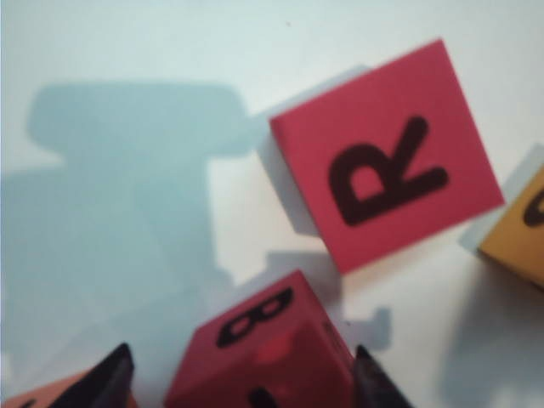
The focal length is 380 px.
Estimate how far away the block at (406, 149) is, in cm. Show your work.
Actual span ≈ 5.0 cm
Endpoints: (302, 196), (472, 120)
Span in pixels = √((472 − 302)² + (196 − 120)²) = 186 px
Distance from the camera = focal length × actual span / span in pixels = 380 × 5.0 / 186 = 10.2 cm
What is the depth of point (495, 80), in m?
0.153
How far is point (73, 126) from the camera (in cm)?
15.4
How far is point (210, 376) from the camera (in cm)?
10.9
